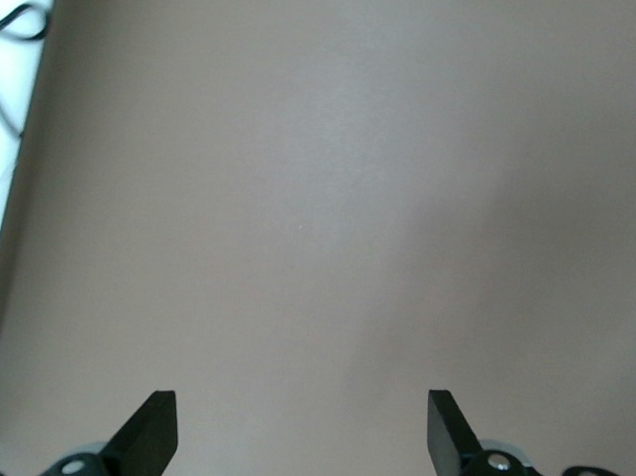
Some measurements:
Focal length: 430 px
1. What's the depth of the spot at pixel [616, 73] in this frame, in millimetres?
393 millimetres
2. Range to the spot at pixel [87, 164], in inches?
20.0 inches
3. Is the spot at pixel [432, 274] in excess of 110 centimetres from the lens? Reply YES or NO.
NO
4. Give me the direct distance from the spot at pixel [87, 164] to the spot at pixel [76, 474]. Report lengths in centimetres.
48.0 centimetres
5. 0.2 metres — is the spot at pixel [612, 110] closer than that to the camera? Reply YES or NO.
NO
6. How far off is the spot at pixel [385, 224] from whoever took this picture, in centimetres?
45.4 centimetres
